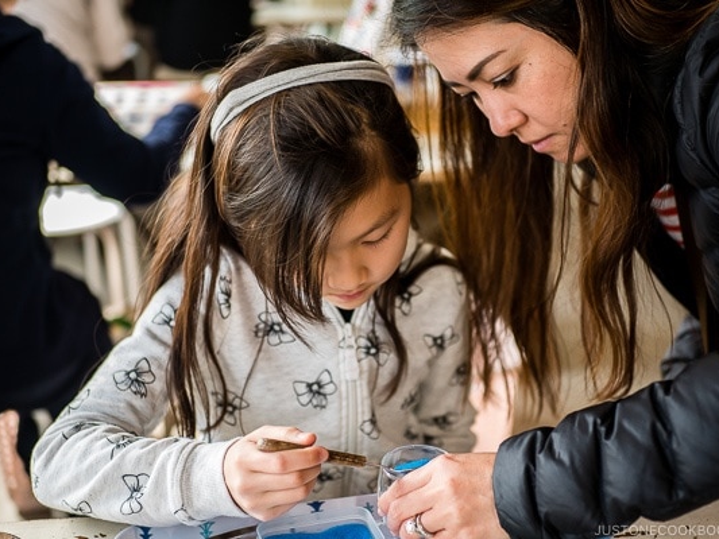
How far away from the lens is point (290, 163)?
117 centimetres

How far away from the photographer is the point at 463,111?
1.41 metres

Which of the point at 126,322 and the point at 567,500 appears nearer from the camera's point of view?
the point at 567,500

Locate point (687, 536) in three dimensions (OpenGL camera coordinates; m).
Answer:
(0.36, -0.30, -1.10)

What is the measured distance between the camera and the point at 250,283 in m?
1.38

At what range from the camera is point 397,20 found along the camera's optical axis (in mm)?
1220

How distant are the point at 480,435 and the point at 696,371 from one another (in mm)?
896

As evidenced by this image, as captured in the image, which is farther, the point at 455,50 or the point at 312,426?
the point at 312,426

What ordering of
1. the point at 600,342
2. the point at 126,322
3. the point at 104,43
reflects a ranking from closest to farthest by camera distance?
the point at 600,342
the point at 126,322
the point at 104,43

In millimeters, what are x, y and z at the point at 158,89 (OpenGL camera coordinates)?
(-612, 549, -3030)

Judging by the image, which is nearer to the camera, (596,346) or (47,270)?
(596,346)

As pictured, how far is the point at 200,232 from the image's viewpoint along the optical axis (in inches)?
50.7

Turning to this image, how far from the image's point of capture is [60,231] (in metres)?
2.63

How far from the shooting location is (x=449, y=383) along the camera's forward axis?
1471mm

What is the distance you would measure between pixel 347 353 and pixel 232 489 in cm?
35

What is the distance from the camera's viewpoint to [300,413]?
4.60ft

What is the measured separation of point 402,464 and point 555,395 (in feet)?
1.94

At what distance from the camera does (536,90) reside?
1.14m

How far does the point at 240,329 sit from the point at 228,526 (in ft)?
1.06

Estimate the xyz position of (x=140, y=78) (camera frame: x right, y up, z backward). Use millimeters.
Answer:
(-1076, 940, -4895)

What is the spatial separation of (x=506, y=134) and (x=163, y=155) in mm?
981

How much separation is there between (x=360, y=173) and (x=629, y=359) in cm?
49

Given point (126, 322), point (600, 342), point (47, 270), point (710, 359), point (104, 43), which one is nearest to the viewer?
point (710, 359)
